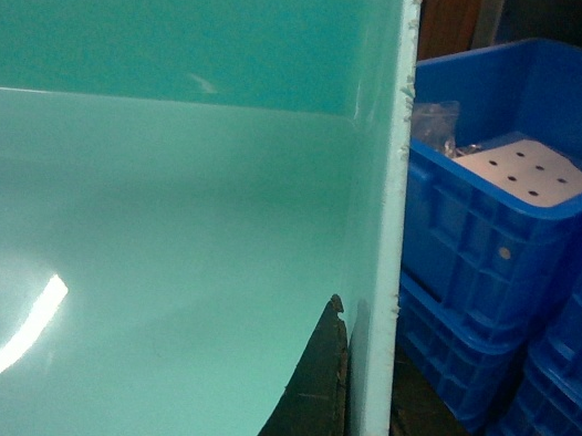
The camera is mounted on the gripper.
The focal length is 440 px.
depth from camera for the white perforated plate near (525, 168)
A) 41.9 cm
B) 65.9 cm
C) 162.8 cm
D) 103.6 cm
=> B) 65.9 cm
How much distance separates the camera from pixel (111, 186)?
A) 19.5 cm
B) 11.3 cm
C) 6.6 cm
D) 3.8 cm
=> A) 19.5 cm
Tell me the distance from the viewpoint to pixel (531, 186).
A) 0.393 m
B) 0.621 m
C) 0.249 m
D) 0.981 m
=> B) 0.621 m
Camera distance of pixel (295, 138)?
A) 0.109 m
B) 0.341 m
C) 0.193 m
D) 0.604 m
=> C) 0.193 m
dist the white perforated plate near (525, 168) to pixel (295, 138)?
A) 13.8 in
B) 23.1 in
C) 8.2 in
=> B) 23.1 in
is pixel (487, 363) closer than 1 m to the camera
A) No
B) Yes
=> B) Yes
